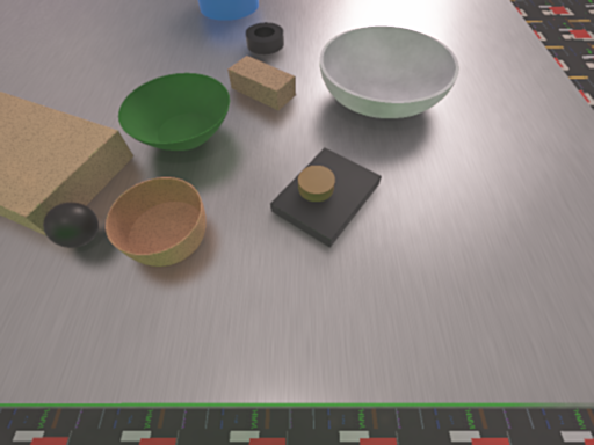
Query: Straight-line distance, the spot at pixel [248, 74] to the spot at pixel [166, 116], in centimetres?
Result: 11.8 centimetres
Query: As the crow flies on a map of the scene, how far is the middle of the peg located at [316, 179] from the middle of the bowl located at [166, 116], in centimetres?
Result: 18.7 centimetres
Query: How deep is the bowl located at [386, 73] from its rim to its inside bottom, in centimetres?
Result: 4.8 centimetres
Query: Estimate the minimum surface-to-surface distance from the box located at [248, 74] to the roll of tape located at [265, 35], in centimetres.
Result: 5.5 centimetres
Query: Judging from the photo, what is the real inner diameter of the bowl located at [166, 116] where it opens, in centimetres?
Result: 12.3 centimetres
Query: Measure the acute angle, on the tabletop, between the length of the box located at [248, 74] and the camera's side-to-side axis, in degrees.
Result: 36 deg
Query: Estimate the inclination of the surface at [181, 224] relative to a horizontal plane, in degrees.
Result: 0 deg
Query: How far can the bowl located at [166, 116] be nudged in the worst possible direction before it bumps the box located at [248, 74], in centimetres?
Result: 4.0 centimetres
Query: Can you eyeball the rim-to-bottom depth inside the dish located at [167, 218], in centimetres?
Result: 3.2 centimetres
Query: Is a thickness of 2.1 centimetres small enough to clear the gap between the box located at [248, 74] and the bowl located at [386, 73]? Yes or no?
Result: yes
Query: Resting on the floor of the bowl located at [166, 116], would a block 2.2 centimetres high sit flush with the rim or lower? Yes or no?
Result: yes
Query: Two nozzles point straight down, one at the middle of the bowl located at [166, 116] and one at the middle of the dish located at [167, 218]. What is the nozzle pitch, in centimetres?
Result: 14.4 centimetres
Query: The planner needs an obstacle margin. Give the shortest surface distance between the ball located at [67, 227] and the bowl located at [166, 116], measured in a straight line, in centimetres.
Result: 8.4 centimetres
